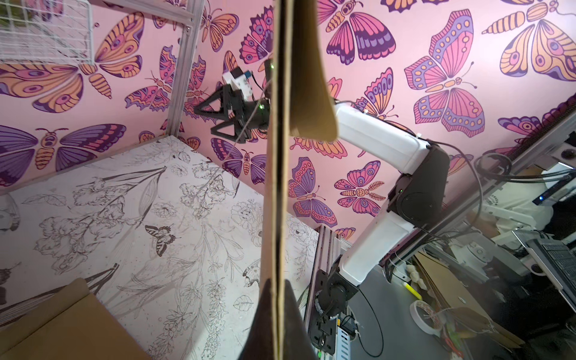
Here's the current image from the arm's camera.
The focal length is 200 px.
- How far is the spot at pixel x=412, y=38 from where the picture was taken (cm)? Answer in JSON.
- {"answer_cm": 52.4}
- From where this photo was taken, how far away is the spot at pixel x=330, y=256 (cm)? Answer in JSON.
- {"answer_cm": 71.6}
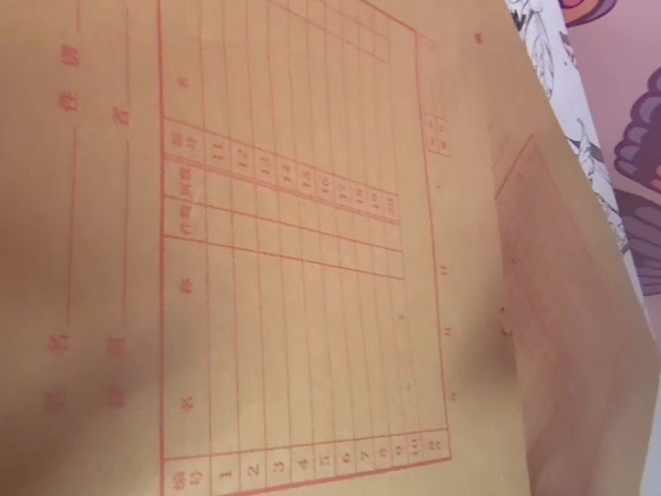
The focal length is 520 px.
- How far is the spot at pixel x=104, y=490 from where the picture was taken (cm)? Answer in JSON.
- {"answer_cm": 10.7}
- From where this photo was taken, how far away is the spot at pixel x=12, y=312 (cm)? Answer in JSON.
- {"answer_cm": 9.5}
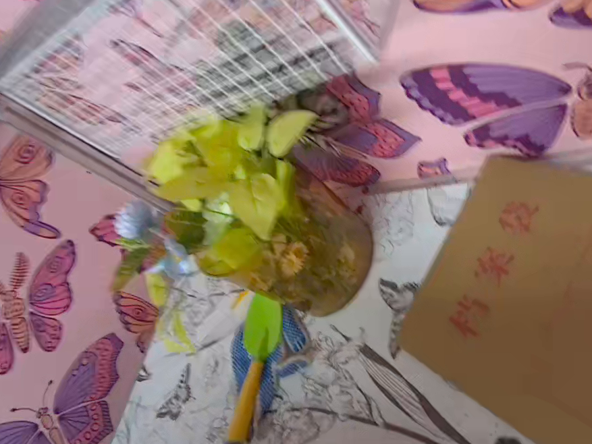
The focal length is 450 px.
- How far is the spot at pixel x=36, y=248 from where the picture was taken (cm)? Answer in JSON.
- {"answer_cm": 85.2}
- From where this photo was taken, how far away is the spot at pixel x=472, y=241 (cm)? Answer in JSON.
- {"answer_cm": 48.3}
